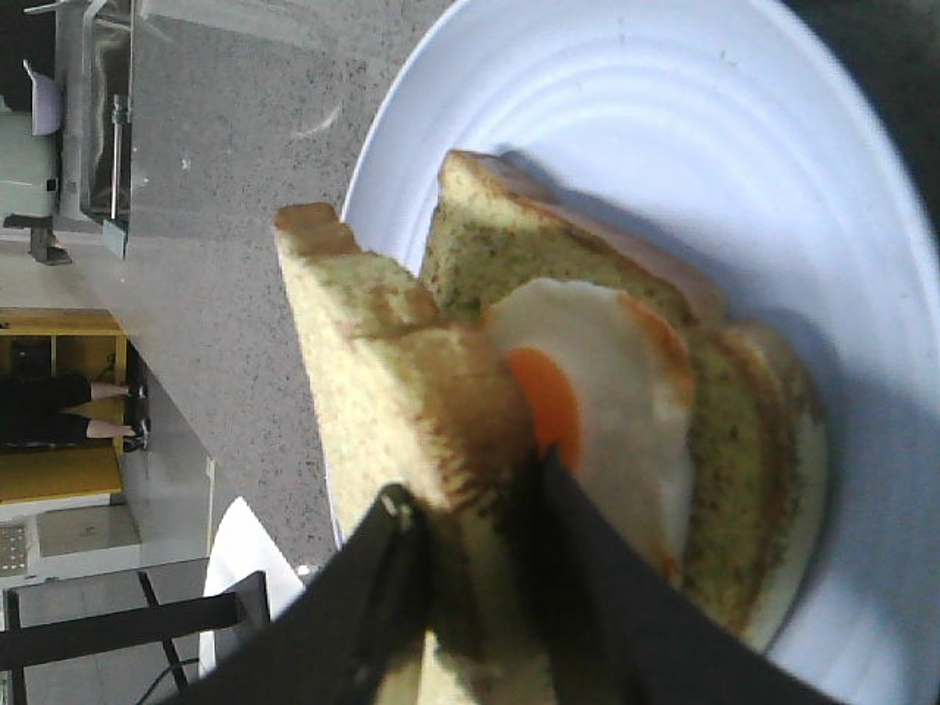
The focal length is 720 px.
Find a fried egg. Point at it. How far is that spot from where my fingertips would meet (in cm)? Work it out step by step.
Where the fingertips would meet: at (483, 534), depth ~ 11.7 cm
Fried egg: at (588, 404), depth ~ 14.3 cm
Ahead = object depth - fingertip depth = 14.3 - 11.7 = 2.6 cm
Right of the fingertips ~ 2.1 cm
Down from the fingertips ~ -1.8 cm
Straight-line distance = sqrt(ahead**2 + right**2 + down**2) = sqrt(2.6**2 + 2.1**2 + (-1.8)**2) = 3.8 cm
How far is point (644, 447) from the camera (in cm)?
14.1
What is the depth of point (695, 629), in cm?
7.2
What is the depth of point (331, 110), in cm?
34.4
